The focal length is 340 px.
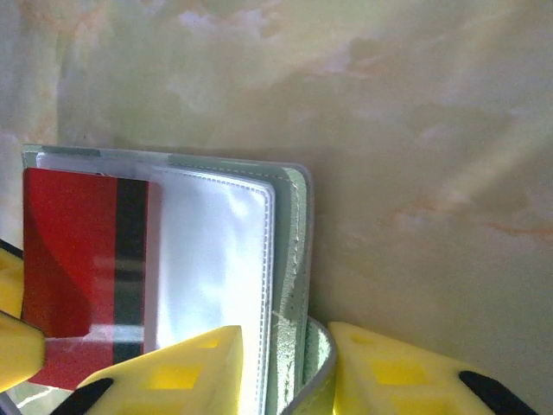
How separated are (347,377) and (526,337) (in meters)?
0.04

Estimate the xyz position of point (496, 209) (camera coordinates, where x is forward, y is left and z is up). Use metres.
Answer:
(0.070, -0.046, 0.000)

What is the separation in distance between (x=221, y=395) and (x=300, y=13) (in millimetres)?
93

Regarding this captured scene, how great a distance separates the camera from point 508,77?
0.07 m

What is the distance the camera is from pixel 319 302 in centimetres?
9.5

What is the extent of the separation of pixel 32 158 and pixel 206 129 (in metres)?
0.10

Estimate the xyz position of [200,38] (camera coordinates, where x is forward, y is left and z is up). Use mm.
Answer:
(108, 25, 55)

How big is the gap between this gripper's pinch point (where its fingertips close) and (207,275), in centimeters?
3.2

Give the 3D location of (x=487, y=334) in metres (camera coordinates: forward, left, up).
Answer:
(0.073, -0.046, -0.028)

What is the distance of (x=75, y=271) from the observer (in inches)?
4.80

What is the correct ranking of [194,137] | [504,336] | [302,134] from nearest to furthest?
[504,336] → [302,134] → [194,137]

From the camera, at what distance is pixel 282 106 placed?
9.4 centimetres

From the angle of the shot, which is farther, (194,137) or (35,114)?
(35,114)

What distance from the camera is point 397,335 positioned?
0.276ft

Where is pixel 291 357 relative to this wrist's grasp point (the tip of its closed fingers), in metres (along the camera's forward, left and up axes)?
(0.000, -0.002, -0.005)

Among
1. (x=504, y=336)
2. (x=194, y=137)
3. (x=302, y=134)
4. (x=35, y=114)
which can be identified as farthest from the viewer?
(x=35, y=114)

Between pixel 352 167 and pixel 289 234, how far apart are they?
0.03 m

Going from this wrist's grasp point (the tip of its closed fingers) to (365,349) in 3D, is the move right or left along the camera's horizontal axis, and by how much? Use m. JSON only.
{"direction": "right", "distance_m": 0.017}

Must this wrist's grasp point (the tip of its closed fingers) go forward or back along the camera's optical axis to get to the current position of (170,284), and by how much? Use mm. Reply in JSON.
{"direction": "forward", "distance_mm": 23}

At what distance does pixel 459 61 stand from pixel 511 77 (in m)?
0.01

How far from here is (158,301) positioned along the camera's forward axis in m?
0.12

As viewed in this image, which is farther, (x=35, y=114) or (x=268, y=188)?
(x=35, y=114)

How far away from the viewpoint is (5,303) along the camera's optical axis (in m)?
0.13

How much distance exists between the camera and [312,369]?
0.297 ft

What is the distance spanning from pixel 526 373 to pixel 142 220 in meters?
0.11

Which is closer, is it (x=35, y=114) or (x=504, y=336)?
(x=504, y=336)

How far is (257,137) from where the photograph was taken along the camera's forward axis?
0.328ft
